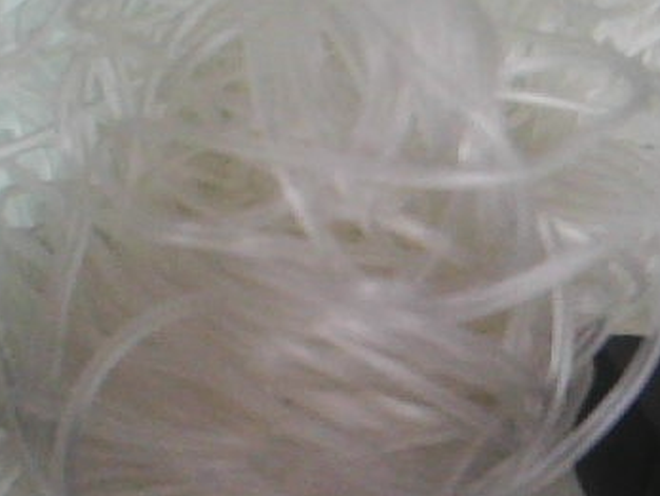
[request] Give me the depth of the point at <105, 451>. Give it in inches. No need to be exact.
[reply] 4
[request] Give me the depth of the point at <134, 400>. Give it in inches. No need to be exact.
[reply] 4
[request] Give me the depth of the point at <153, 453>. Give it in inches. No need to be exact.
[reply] 4
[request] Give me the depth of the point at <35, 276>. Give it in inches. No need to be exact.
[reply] 5
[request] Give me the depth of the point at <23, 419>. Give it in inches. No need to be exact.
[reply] 4
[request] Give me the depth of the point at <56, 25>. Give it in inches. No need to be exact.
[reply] 5
